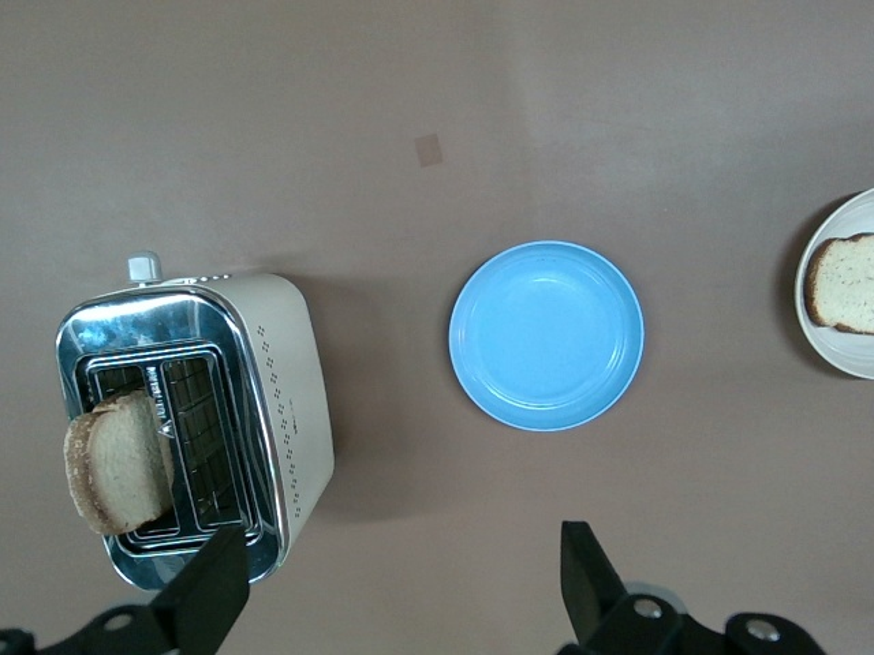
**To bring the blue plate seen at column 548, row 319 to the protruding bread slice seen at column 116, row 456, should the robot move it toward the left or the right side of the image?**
left

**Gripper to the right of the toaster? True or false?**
true

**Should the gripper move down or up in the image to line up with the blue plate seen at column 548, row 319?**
up

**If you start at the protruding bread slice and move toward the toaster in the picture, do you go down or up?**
up

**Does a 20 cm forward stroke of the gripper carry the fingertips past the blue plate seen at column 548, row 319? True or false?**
false

